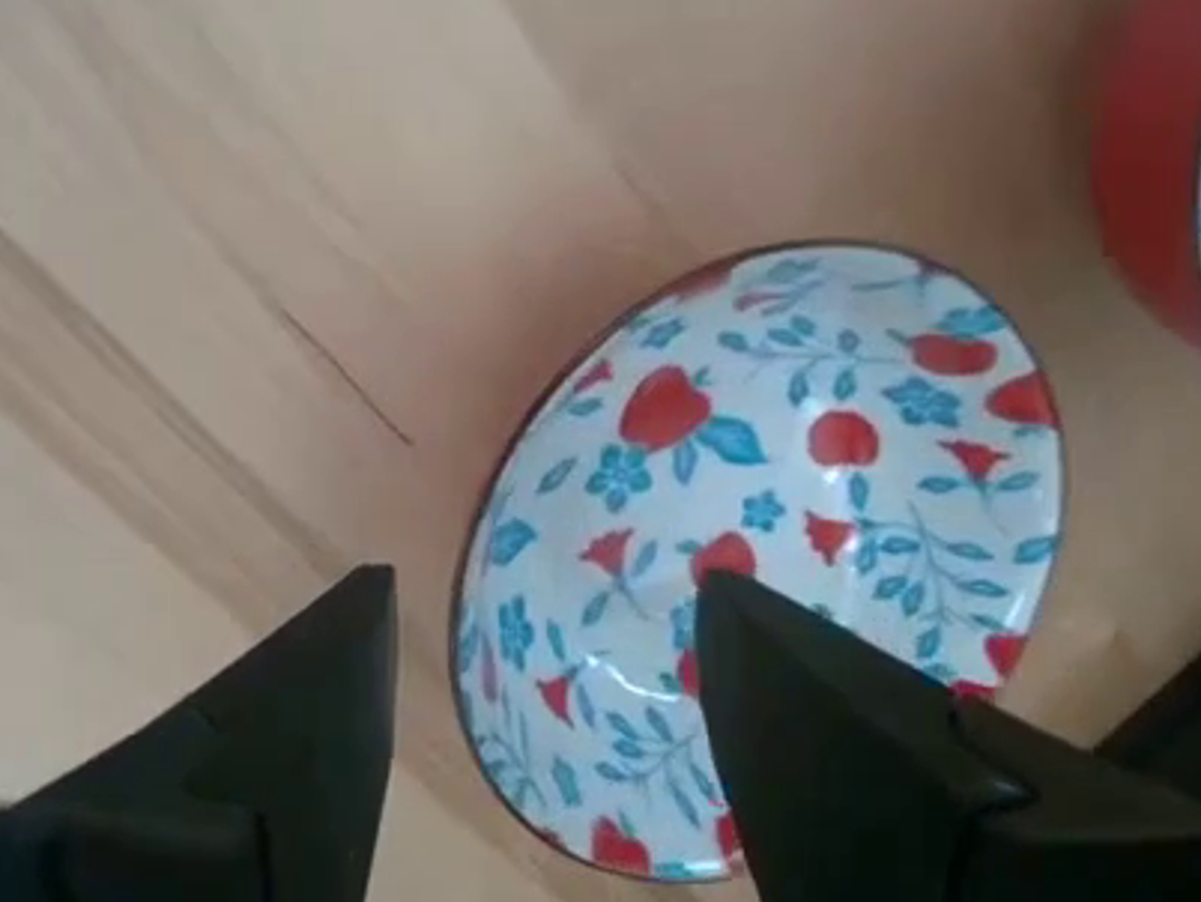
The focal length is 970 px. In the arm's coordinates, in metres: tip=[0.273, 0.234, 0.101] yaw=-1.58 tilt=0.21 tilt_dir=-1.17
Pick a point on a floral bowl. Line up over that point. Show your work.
Floral bowl: at (769, 548)
Going straight down, the gripper lands at: (427, 423)
Error right in the picture: about 0.074 m
Error up in the picture: about -0.028 m
Picture right, in the arm's axes = (cos(yaw), sin(yaw)) = (cos(-1.58), sin(-1.58)) = (-0.009, -1.000)
Picture up, in the arm's axes = (-sin(yaw), cos(yaw)) = (1.000, -0.009)
Move = error right * picture right + error up * picture up = 0.074 * (-0.009, -1.000) + (-0.028) * (1.000, -0.009) = (-0.029, -0.074) m
New position = tip + move = (0.273, 0.234) + (-0.029, -0.074) = (0.244, 0.160) m
Distance to move = sqrt((-0.029)^2 + (-0.074)^2) = 0.079 m
Lined up before the move (within 0.02 m)? 0.079 >= 0.02, so no
